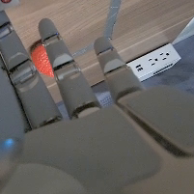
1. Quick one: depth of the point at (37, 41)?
0.280 m.
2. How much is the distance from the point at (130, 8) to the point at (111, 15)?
0.032 m.
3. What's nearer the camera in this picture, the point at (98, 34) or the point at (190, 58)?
The point at (98, 34).
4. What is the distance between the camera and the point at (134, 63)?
0.611 m.
